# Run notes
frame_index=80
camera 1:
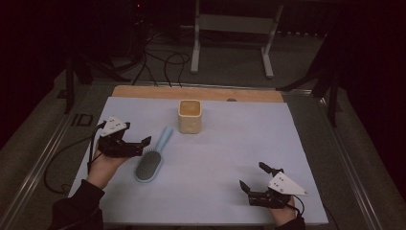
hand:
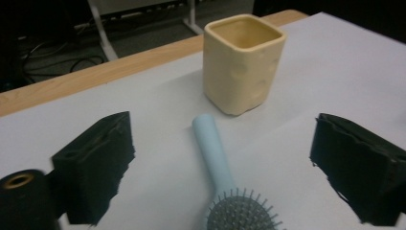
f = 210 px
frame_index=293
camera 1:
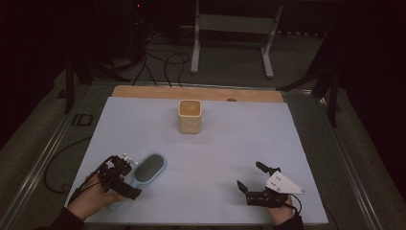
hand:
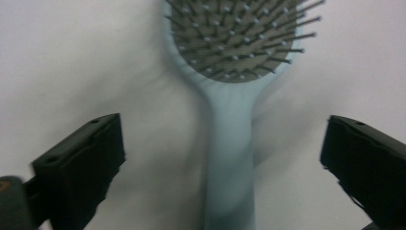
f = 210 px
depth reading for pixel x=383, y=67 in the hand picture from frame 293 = 126 mm
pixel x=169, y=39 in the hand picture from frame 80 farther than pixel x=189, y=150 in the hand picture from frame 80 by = 1495 mm
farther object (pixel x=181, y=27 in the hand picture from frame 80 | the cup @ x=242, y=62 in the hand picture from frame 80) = pixel x=181, y=27 in the hand picture from frame 80
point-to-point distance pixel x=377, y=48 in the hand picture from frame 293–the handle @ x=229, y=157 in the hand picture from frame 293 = 114 mm
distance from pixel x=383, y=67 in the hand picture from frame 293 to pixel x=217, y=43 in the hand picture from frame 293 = 108 mm
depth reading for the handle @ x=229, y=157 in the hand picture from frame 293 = 105 mm
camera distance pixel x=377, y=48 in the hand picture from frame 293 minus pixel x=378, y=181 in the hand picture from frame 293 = 61 mm
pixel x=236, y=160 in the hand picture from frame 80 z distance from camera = 262 mm
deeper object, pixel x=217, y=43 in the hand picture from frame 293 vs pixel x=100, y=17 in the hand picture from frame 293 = pixel x=100, y=17 in the hand picture from frame 293
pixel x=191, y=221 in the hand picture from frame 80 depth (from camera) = 213 mm
